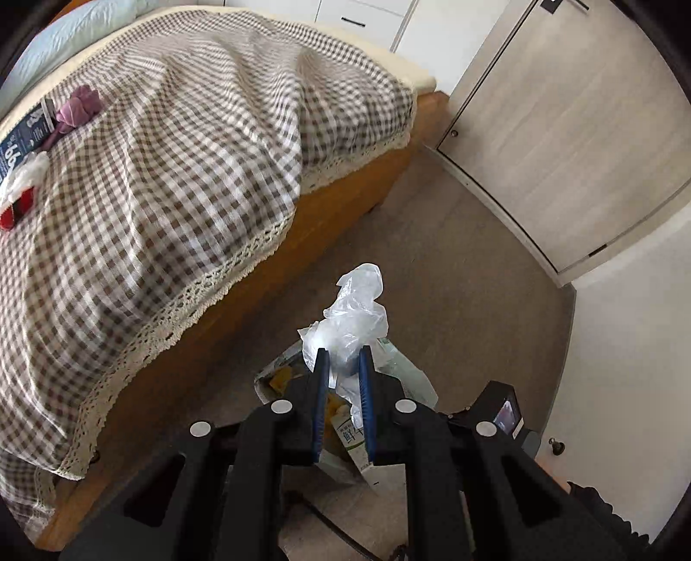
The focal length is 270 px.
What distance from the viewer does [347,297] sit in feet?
0.432

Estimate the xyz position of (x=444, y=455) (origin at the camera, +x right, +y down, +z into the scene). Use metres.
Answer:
(0.026, 0.041, 0.054)

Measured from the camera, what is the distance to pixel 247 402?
20.61 inches

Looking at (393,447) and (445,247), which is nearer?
(393,447)

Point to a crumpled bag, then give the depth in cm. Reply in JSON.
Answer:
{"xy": [356, 308], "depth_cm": 12.8}

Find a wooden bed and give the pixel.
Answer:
(354, 203)

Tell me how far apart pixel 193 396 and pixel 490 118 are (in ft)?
4.112

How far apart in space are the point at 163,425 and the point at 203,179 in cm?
55.2

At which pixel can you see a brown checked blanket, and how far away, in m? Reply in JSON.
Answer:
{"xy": [172, 142], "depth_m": 0.184}

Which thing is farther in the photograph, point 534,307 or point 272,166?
point 534,307

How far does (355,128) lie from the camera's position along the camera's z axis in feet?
0.857

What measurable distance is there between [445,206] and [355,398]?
0.944 metres

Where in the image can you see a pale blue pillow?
[48,38]

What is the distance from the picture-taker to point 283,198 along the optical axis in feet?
0.708

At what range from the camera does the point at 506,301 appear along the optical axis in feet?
2.678

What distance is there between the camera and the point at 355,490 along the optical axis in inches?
19.65

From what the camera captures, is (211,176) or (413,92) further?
(413,92)

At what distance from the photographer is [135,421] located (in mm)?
281

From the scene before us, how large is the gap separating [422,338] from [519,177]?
0.752 meters

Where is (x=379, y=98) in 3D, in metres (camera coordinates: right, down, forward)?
(0.051, -0.254, 0.284)

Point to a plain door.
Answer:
(561,108)

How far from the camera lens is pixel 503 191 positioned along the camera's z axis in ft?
2.927
